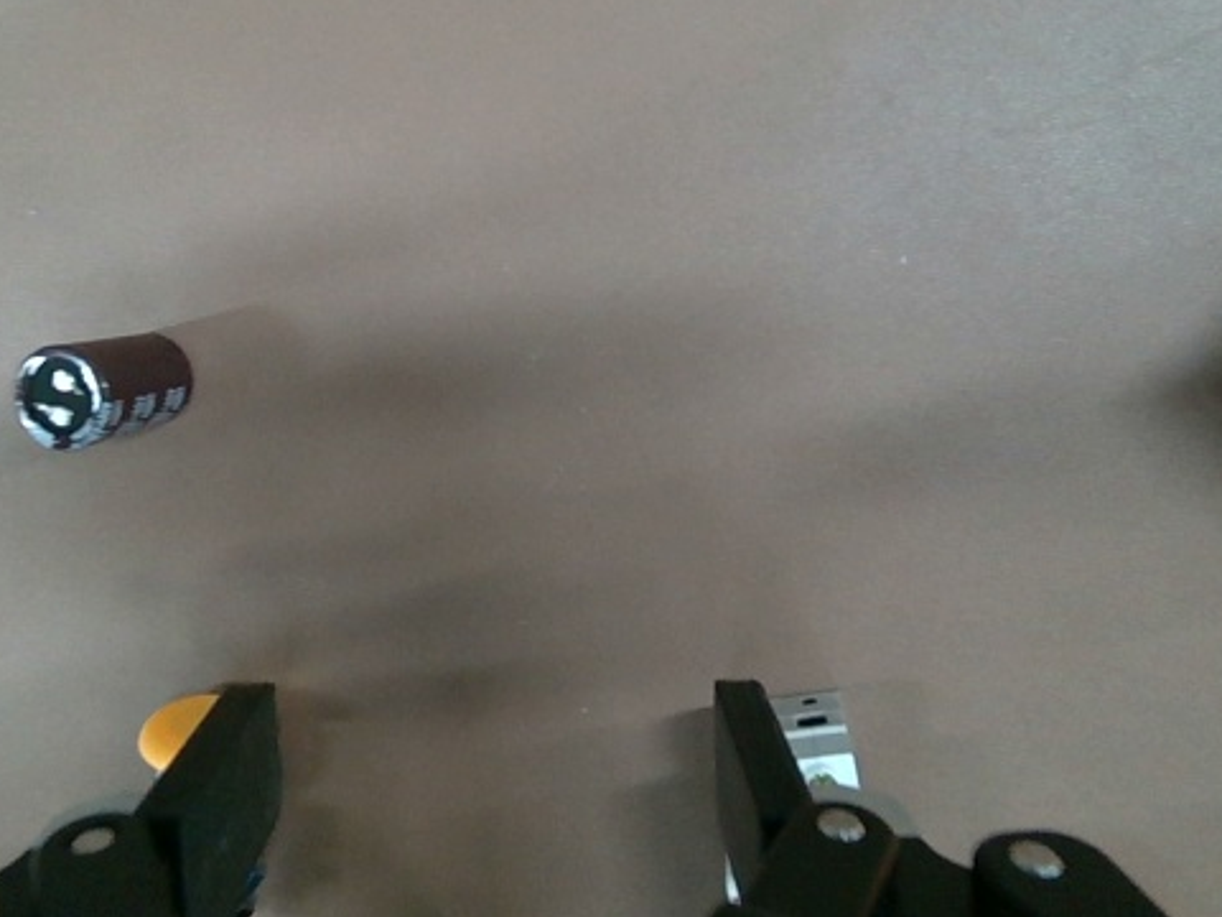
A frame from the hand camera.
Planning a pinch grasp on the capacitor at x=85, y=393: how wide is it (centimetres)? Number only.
2.8

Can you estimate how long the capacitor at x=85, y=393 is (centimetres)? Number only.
5.0

